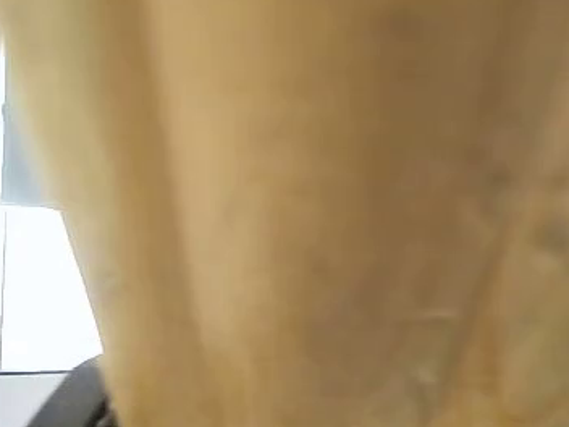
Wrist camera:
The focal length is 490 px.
Input: Checking: how far is the spot at pixel <252, 180> from my camera right now in cm? Just the number.
Output: 5.7
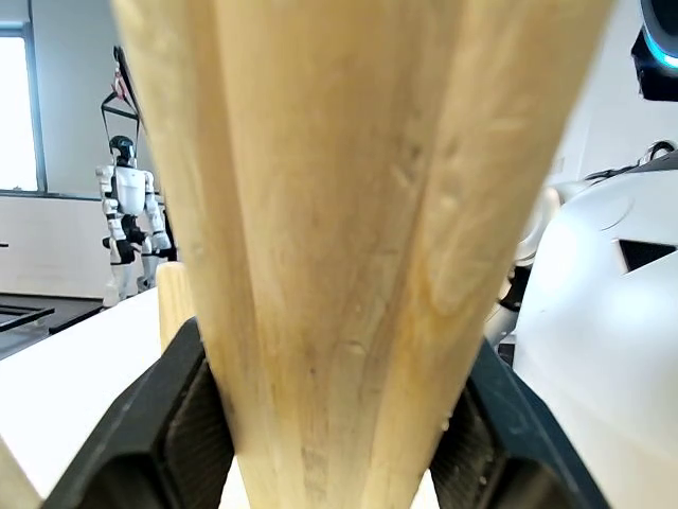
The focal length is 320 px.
Input: Checking: how far is the spot at pixel <286, 404> from my camera right now in cm? Just the number.
Output: 6.0
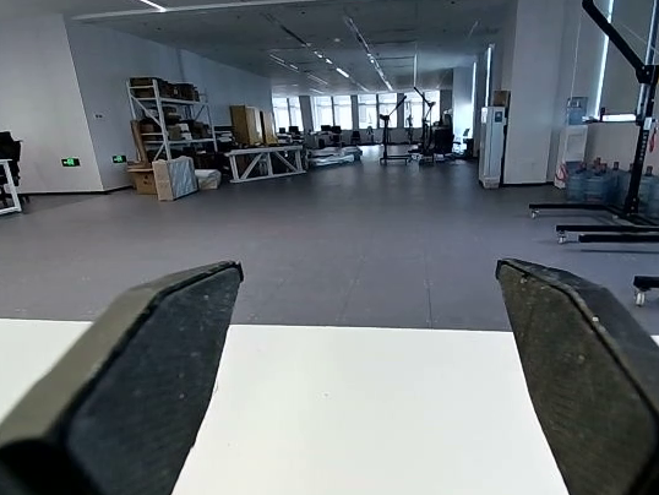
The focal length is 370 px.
Input: Checking: how far is the spot at pixel <274, 480> from my camera right now in cm? Just the number.
Output: 28.3
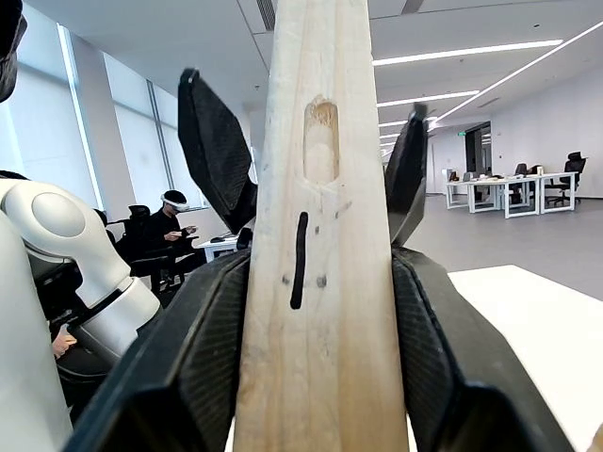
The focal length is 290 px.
Input: Checking: how far is the spot at pixel <28, 244> from my camera right now in cm? Just the number.
Output: 24.5
